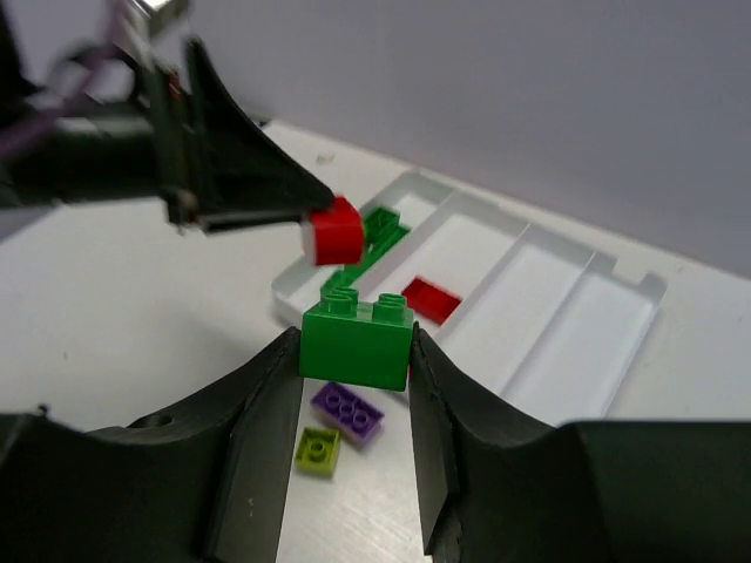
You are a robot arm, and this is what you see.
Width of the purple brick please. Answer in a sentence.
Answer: Width-wise, the purple brick comes in at 34 mm.
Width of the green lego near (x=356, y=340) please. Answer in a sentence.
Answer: Width-wise, the green lego near (x=356, y=340) comes in at 31 mm.
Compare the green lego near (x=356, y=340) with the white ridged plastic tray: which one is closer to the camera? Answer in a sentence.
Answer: Between the green lego near (x=356, y=340) and the white ridged plastic tray, the one closer to the camera is the green lego.
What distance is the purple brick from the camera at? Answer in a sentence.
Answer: The purple brick appears at a camera distance of 408 mm.
